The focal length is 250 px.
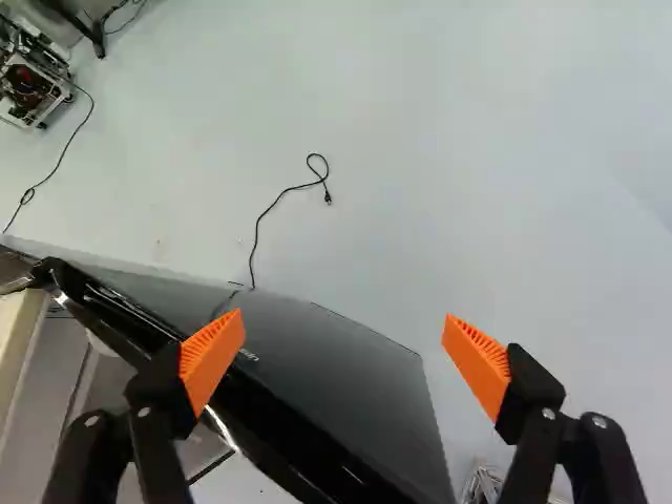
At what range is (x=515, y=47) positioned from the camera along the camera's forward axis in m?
1.086

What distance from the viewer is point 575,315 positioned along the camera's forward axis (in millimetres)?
822

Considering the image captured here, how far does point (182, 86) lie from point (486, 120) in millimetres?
1805

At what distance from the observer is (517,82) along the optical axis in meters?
1.046

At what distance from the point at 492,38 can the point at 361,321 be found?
1.412m

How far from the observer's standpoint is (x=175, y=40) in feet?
5.662

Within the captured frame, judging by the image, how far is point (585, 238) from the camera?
867 millimetres

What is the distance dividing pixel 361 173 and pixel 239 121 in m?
0.803

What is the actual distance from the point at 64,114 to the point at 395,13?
8.366 ft

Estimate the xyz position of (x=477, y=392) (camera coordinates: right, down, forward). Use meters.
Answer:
(0.072, 0.071, 0.138)

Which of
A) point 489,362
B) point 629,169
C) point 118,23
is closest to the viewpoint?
point 489,362

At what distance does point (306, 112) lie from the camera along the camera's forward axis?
1.277 metres

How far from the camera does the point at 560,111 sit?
3.207 ft

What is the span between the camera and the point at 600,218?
34.23 inches

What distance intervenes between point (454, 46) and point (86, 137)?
2.425 m

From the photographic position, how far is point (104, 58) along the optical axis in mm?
1930

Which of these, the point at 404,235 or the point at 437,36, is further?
the point at 437,36

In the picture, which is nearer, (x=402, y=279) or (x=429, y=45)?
(x=402, y=279)

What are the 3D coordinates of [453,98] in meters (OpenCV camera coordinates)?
(0.467, -0.733, 1.098)

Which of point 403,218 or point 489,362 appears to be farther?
point 403,218

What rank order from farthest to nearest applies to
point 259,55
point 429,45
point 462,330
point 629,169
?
point 259,55 → point 429,45 → point 629,169 → point 462,330

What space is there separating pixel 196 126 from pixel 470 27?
1.530 m

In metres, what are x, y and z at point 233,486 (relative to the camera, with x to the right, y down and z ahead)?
(-0.409, 0.801, 0.891)
